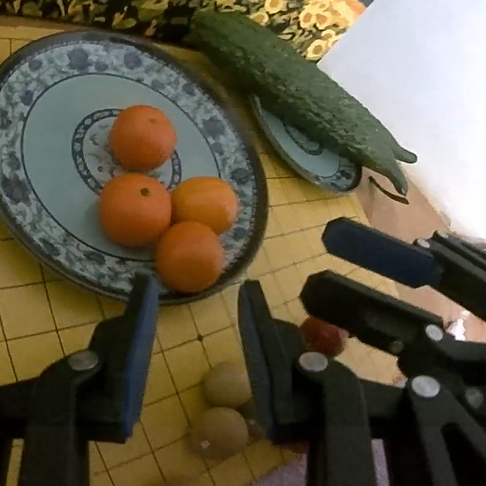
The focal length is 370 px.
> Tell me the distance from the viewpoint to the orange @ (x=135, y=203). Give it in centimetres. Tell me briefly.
Approximately 16.3 cm.
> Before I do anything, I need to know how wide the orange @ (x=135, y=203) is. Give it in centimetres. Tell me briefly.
It's about 3.3 cm across.
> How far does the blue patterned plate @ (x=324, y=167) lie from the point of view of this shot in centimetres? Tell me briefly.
32.5 cm, roughly.
